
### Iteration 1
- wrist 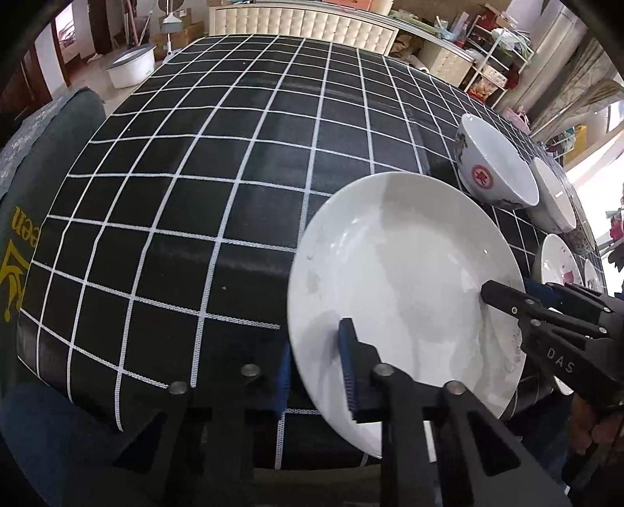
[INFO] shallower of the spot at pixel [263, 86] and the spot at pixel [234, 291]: the spot at pixel [234, 291]
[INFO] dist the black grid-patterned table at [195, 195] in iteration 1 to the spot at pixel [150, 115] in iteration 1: 14.2 cm

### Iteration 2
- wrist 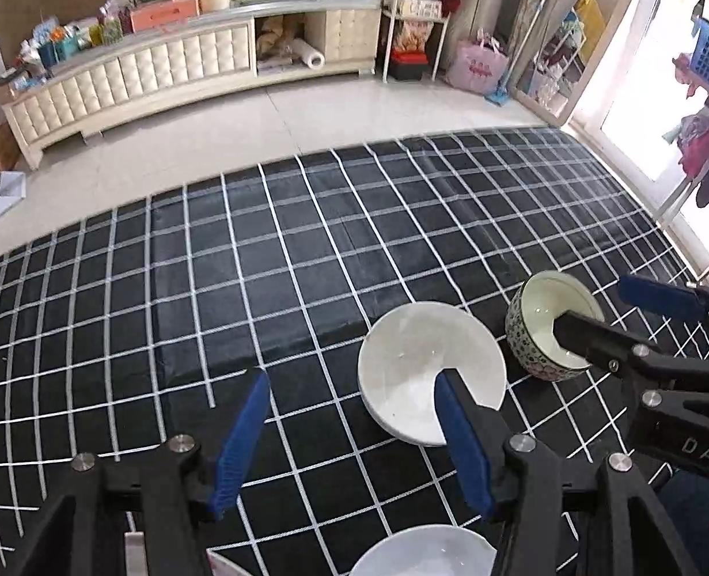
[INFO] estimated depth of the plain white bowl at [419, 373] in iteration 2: 28.7 cm

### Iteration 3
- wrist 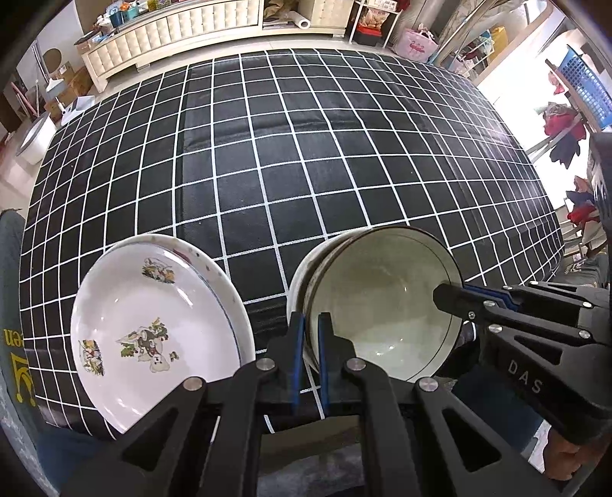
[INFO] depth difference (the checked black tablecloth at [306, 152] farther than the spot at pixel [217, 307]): 10.6 cm
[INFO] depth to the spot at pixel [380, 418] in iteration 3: 5.2 cm

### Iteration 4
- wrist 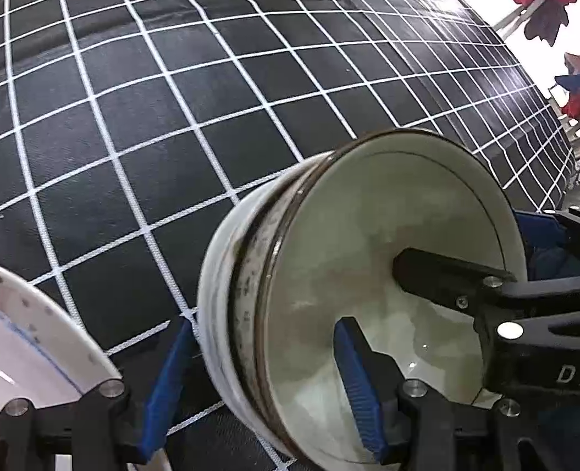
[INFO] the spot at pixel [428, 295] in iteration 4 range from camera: 11.9 cm
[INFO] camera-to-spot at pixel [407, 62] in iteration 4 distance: 29.6 cm
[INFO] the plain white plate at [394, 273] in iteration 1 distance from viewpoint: 14.5 cm
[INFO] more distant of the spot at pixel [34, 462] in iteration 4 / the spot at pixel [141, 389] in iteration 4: the spot at pixel [141, 389] in iteration 4
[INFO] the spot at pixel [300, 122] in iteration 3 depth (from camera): 27.5 cm
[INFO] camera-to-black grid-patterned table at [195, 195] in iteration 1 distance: 14.7 cm
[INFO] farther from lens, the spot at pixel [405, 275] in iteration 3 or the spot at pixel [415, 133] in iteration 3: the spot at pixel [415, 133] in iteration 3
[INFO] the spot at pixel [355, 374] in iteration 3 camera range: 7.2 cm
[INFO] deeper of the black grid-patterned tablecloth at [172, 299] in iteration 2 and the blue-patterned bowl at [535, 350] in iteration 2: the black grid-patterned tablecloth
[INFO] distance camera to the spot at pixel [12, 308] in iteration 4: 8.8 cm
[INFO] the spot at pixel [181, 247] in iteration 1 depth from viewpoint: 13.3 cm
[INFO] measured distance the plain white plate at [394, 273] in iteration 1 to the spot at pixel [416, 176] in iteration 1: 6.9 cm
